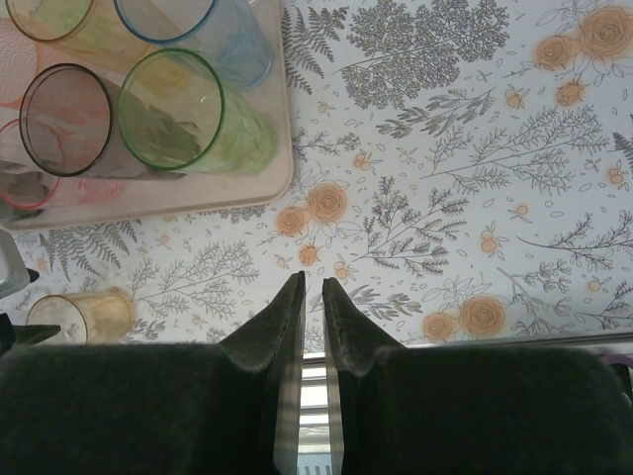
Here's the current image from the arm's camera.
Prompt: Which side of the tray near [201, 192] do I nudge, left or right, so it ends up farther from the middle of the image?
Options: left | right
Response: right

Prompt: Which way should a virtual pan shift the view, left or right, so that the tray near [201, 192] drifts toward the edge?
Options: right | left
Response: right

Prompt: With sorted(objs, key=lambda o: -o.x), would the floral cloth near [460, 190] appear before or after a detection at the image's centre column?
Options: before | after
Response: before

